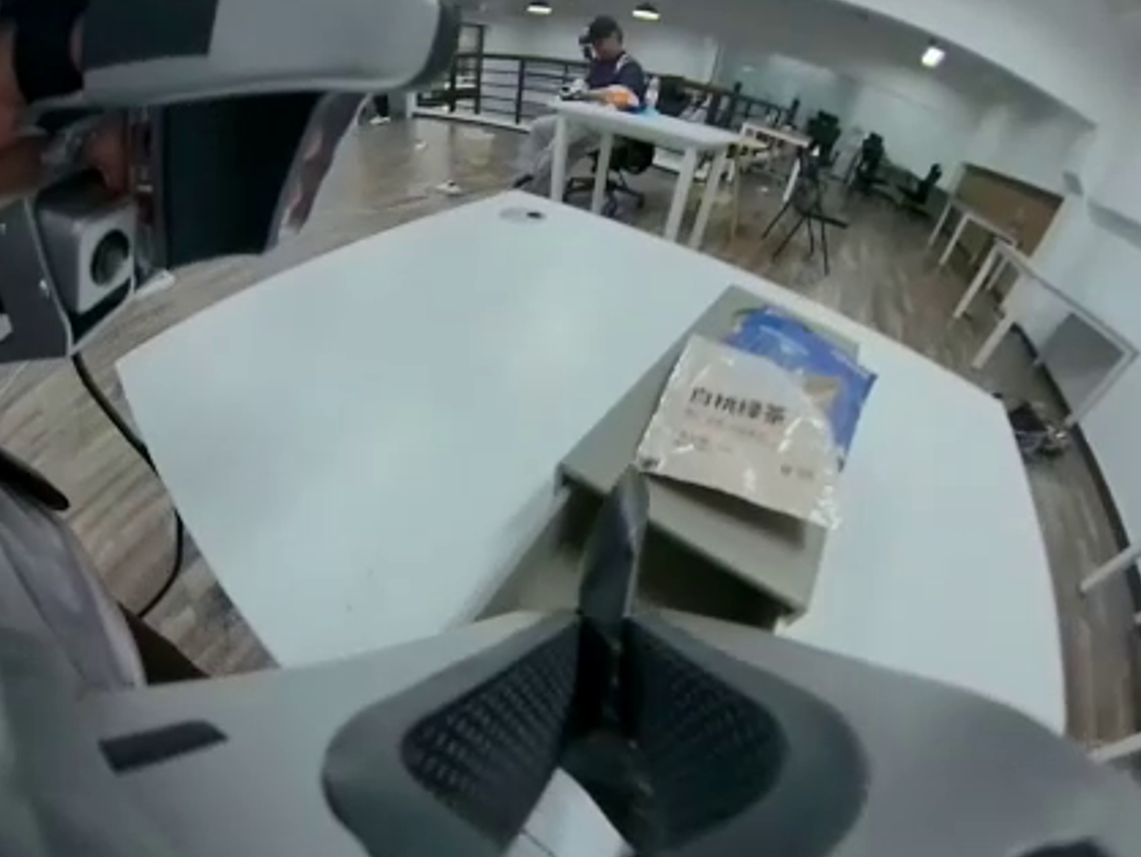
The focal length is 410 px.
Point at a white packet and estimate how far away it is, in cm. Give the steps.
Position in the image: (735, 424)
Endpoints: (662, 400), (836, 455)
Apparent size = √((836 − 662)² + (455 − 400)²) = 182 px
Actual size ≈ 8.6 cm
Distance from the camera = focal length × actual size / apparent size = 410 × 8.6 / 182 = 19.4 cm
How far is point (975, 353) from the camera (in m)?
2.358
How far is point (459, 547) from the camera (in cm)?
20.5
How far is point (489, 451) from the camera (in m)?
0.254
